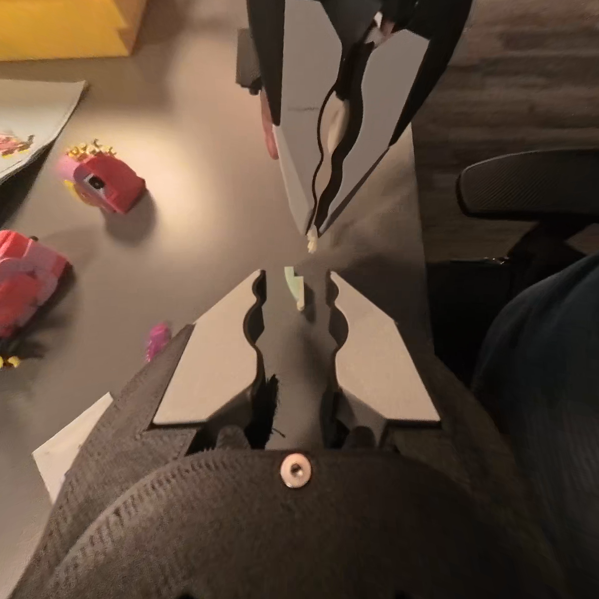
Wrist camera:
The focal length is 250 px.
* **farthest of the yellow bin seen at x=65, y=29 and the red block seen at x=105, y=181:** yellow bin
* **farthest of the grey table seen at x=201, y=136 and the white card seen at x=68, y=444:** grey table
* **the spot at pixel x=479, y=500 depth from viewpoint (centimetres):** 4.9
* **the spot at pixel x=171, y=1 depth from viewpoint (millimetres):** 316
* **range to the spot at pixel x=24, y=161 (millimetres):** 219
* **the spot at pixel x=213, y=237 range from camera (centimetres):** 19.6
